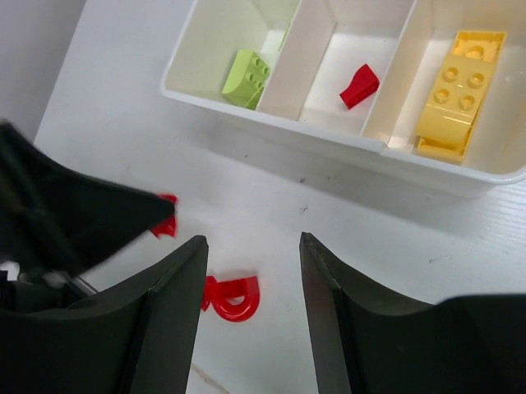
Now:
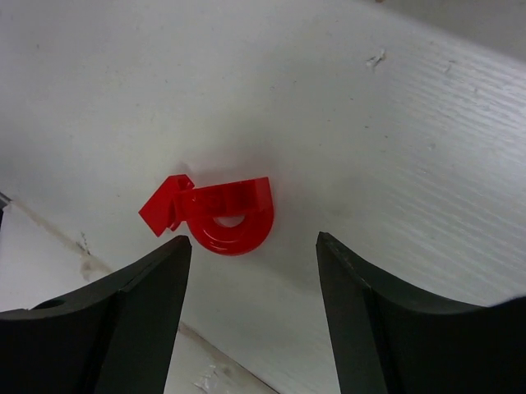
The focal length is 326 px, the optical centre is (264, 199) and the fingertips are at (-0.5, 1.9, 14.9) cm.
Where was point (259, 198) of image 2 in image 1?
[252, 288]
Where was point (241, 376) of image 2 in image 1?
out of view
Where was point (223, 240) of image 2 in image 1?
[230, 313]
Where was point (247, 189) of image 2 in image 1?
[243, 281]
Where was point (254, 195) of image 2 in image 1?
[246, 285]
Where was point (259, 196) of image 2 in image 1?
[251, 286]
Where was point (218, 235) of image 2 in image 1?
[228, 309]
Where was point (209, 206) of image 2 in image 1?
[223, 292]
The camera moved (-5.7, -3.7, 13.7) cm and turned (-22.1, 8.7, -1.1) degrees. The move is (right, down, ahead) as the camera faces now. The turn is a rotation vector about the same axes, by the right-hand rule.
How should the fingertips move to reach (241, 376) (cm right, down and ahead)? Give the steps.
Same point in image 1: out of view, so can't triangulate
Depth: about 19.2 cm
Right of the camera: about -1.4 cm
Down from the camera: about 10.6 cm
Offset = (right, down, depth) - fingertips = (-1.4, 10.6, 19.2) - (-0.5, 1.9, 14.9) = (-0.9, 8.7, 4.3) cm
Between the fingers? no
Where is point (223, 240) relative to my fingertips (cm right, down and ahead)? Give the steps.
Same point in image 1: (230, 313)
Lens distortion: small
Without the rotation = (230, 313) rotated by (22.1, -8.7, 1.1) degrees = (181, 183)
Disparity in y = 183 - 240 = -57 px
Pixels from centre = 183 - 199 = -16 px
Depth = (focal length * move down - pixels from centre * move ahead) / disparity = (326 * (-3.7) - (-16) * 13.7) / (-57) = (-1206.2 - (-219.2)) / (-57) = -987 / (-57) = 17.3 cm
Right of the camera = (x - centre x) * depth / focal length = (223 - 264) * 17.3 / 326 = -2.2 cm
Down from the camera = (y - centre y) * depth / focal length = (240 - 199) * 17.3 / 326 = 2.2 cm
Offset = (right, down, depth) - fingertips = (-2.2, 2.2, 17.3) - (-0.5, 1.9, 14.9) = (-1.7, 0.3, 2.4) cm
Between the fingers? no
